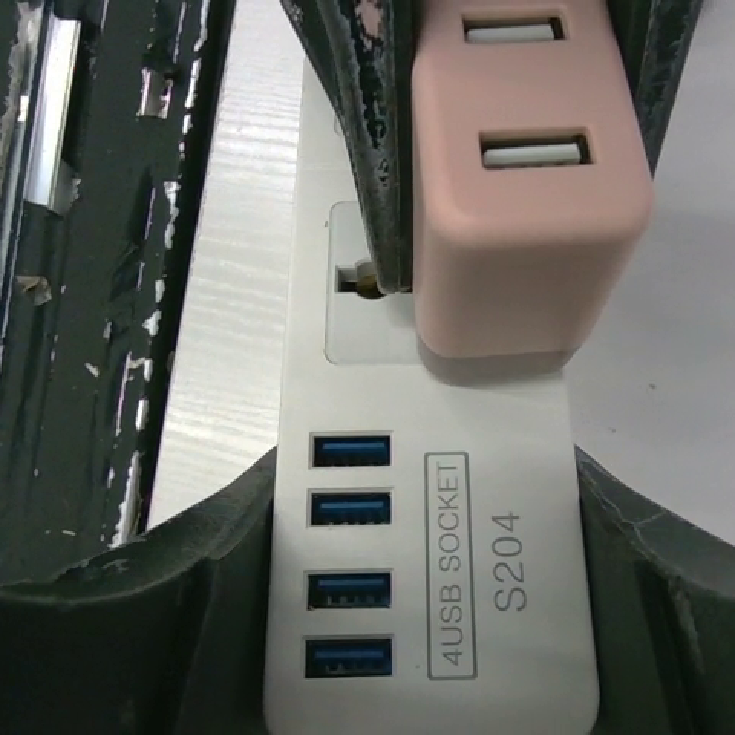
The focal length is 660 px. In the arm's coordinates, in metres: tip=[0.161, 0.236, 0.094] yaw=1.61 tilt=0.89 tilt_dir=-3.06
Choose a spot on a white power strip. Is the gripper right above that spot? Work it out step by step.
White power strip: pixel (431, 608)
Going straight down, the gripper lands at: (427, 444)
Gap right in the image ≈ 0.003 m
Gap up in the image ≈ -0.019 m
Image right, in the arm's axes = (cos(yaw), sin(yaw)) = (cos(1.61), sin(1.61)) = (-0.039, 0.999)
Image up, in the arm's axes = (-sin(yaw), cos(yaw)) = (-0.999, -0.039)
Move = gap right × image right + gap up × image up = 0.003 × (-0.039, 0.999) + (-0.019) × (-0.999, -0.039) = (0.019, 0.004) m
Goal = tip + move = (0.161, 0.236) + (0.019, 0.004) = (0.180, 0.240) m
Length of the move = √(0.019² + 0.004²) = 0.019 m
Lined up (within 0.02 m)? 0.019 < 0.02, so yes
